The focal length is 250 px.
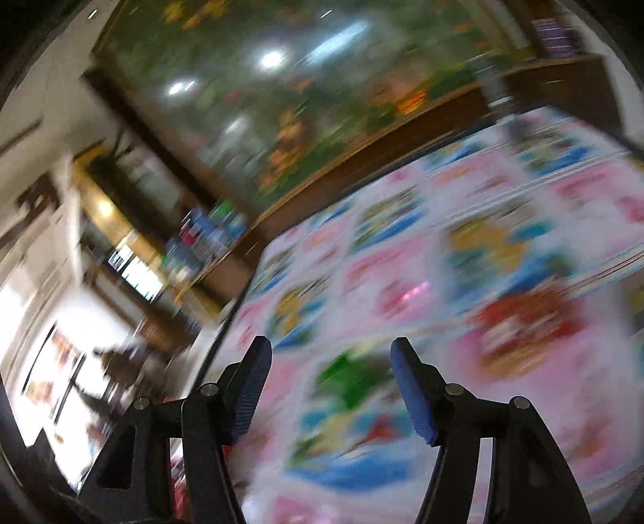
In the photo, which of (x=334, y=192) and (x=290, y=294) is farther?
(x=334, y=192)

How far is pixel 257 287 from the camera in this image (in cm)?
55.1

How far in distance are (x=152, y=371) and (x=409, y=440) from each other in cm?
352.5

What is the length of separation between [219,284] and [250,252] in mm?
428

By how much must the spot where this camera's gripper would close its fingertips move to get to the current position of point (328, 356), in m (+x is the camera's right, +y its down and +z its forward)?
(-0.001, 0.048, 0.128)

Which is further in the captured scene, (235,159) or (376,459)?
(235,159)

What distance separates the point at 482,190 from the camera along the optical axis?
0.866 ft

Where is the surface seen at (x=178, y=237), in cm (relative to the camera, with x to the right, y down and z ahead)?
(-120.6, -32.3, 171.5)

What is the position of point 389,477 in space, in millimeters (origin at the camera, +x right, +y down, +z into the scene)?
(43, 140, 128)

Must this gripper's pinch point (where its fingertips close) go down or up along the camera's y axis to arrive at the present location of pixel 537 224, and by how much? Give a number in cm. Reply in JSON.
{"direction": "up", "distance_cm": 8.9}

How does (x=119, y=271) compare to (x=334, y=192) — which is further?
(x=119, y=271)

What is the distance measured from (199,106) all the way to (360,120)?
0.94 meters

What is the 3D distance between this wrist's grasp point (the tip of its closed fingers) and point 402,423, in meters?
0.09

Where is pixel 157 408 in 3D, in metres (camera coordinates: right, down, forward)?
(-0.060, 0.046, 0.062)

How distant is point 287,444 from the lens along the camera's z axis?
0.663ft

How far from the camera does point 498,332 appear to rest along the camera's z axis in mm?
150

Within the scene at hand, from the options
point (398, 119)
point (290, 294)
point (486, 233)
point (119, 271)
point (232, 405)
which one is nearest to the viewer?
point (232, 405)

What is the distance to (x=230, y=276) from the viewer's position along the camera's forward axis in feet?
5.32

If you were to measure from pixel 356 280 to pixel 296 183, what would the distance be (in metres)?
1.15

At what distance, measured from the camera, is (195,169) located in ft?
4.17

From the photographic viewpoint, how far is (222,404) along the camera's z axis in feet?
0.23

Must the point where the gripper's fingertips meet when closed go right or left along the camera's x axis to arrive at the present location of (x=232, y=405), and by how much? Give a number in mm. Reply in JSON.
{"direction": "left", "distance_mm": 33}

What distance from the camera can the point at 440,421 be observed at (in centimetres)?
6.3

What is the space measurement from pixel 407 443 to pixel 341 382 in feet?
0.31

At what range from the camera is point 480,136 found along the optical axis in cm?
34.7

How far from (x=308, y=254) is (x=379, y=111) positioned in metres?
0.96

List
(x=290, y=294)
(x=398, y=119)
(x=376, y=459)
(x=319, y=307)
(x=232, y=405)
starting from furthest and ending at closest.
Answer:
(x=398, y=119) → (x=290, y=294) → (x=319, y=307) → (x=376, y=459) → (x=232, y=405)
